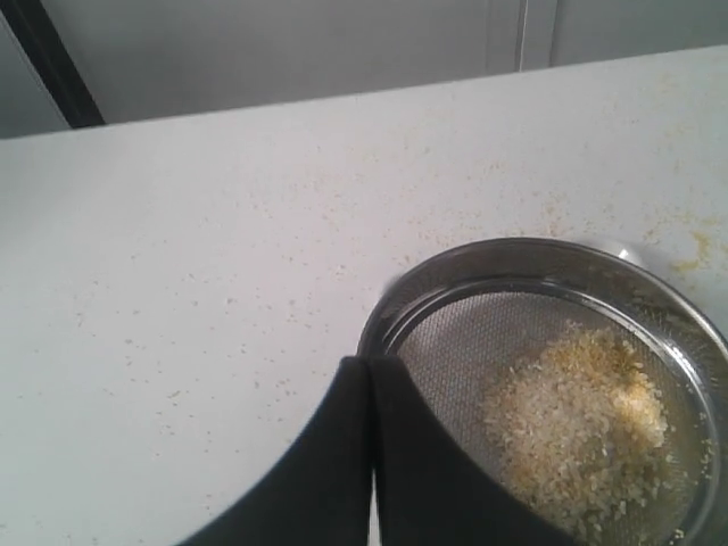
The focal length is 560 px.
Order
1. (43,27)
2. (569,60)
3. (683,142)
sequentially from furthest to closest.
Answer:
1. (569,60)
2. (43,27)
3. (683,142)

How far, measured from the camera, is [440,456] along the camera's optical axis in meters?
0.079

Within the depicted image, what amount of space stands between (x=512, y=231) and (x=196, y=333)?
0.262 meters

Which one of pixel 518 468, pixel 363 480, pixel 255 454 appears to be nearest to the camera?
pixel 363 480

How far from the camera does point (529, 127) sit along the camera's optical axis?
21.79 inches

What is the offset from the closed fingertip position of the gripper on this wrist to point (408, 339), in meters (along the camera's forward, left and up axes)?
(0.269, -0.030, -0.032)

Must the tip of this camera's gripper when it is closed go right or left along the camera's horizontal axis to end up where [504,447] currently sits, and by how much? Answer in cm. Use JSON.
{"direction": "right", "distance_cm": 8.2}

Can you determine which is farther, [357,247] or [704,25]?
[704,25]

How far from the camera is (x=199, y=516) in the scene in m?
0.327

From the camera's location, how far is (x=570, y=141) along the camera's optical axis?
531mm

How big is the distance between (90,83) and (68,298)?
2.261 feet

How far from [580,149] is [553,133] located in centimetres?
3.3

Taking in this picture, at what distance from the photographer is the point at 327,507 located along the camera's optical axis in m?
0.066

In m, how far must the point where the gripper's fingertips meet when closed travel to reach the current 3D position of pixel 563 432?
0.242

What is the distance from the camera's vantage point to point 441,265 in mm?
375

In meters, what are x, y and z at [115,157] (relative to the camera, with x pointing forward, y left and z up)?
(0.596, 0.261, 0.095)

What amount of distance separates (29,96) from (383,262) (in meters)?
0.755

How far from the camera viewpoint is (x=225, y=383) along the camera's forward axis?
387 millimetres

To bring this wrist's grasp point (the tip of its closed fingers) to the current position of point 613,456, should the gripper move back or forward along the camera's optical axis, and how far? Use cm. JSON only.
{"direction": "forward", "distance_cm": 19.1}

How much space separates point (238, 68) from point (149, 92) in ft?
0.577

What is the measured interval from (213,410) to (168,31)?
75.9 cm

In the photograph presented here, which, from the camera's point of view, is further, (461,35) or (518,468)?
(461,35)

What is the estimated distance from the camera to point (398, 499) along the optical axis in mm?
68

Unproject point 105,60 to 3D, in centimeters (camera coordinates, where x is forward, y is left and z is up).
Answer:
(97.5, 44.4, 32.2)

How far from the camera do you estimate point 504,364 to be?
0.369 meters

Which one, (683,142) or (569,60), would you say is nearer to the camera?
(683,142)

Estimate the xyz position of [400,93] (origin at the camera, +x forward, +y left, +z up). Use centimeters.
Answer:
(62.0, -4.2, 17.0)
